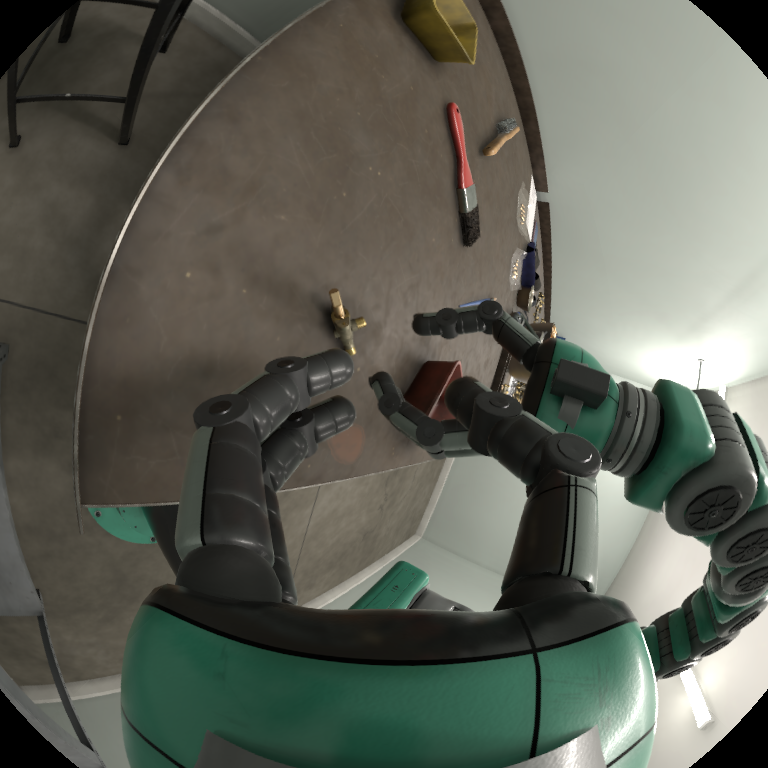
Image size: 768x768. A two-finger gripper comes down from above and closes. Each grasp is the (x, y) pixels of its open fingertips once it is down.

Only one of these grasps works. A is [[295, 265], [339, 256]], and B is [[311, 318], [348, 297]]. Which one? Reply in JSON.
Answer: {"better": "B", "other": "misses"}

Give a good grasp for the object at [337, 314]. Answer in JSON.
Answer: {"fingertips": [[312, 315], [345, 295]]}

